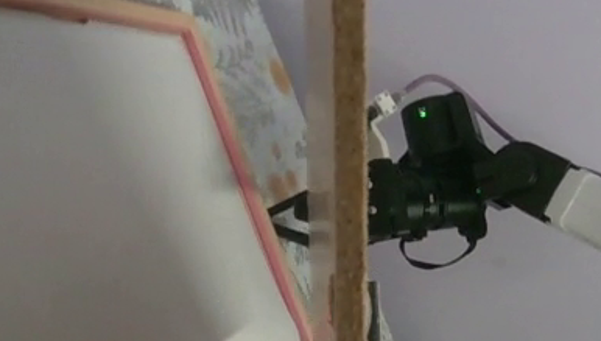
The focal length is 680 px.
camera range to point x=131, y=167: 49.9 centimeters
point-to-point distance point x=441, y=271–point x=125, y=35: 50.3 centimeters
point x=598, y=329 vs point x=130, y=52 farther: point x=598, y=329
